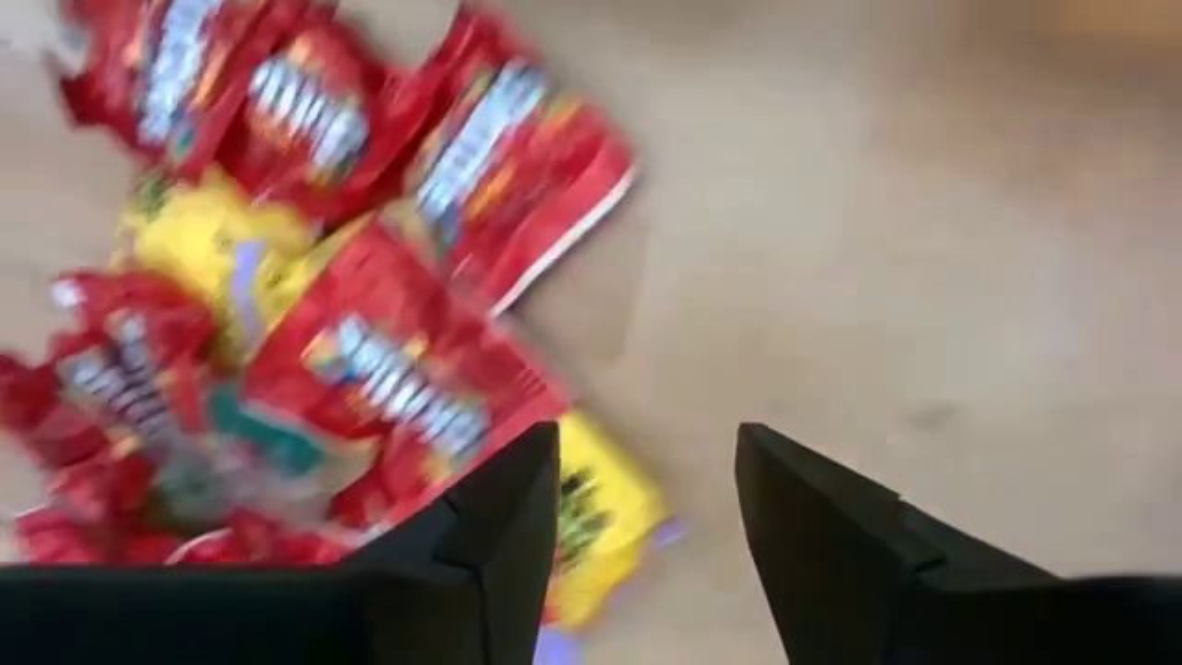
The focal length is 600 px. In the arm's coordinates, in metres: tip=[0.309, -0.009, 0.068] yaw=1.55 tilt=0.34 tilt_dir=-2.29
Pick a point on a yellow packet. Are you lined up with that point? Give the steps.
Yellow packet: pixel (614, 510)
Where the gripper would land: (693, 365)
Error right in the image ≈ -0.021 m
Error up in the image ≈ -0.042 m
Image right, in the arm's axes = (cos(yaw), sin(yaw)) = (cos(1.55), sin(1.55)) = (0.021, 1.000)
Image up, in the arm's axes = (-sin(yaw), cos(yaw)) = (-1.000, 0.021)
Move = error right × image right + error up × image up = -0.021 × (0.021, 1.000) + (-0.042) × (-1.000, 0.021) = (0.042, -0.022) m
Target = tip + move = (0.309, -0.009) + (0.042, -0.022) = (0.351, -0.031) m
Length of the move = √(0.042² + (-0.022)²) = 0.047 m
Lined up (within 0.02 m)? 0.047 ≥ 0.02, so no
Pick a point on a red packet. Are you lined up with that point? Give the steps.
Red packet: pixel (388, 362)
Where the gripper would land: (693, 365)
Error right in the image ≈ -0.088 m
Error up in the image ≈ 0.000 m
Image right, in the arm's axes = (cos(yaw), sin(yaw)) = (cos(1.55), sin(1.55)) = (0.021, 1.000)
Image up, in the arm's axes = (-sin(yaw), cos(yaw)) = (-1.000, 0.021)
Move = error right × image right + error up × image up = -0.088 × (0.021, 1.000) + 0.000 × (-1.000, 0.021) = (-0.002, -0.088) m
Target = tip + move = (0.309, -0.009) + (-0.002, -0.088) = (0.307, -0.097) m
Length of the move = √((-0.002)² + (-0.088)²) = 0.088 m
Lined up (within 0.02 m)? 0.088 ≥ 0.02, so no
